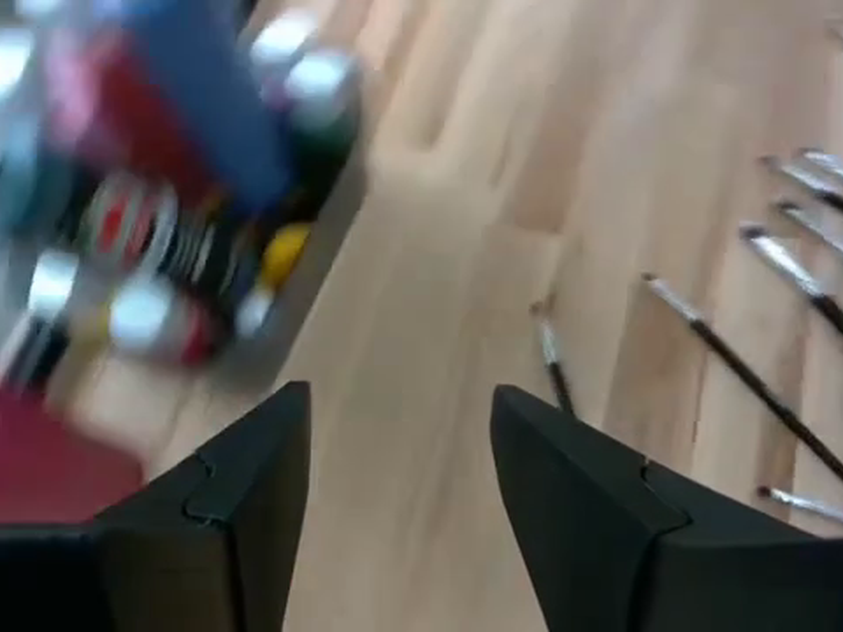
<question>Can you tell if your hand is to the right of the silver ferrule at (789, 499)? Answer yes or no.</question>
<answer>no</answer>
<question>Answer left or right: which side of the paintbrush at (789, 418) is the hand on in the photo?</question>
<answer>left</answer>
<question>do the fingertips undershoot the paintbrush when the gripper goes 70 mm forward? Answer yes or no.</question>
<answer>yes</answer>
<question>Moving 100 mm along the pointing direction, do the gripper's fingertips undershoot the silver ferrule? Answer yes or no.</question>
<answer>yes</answer>
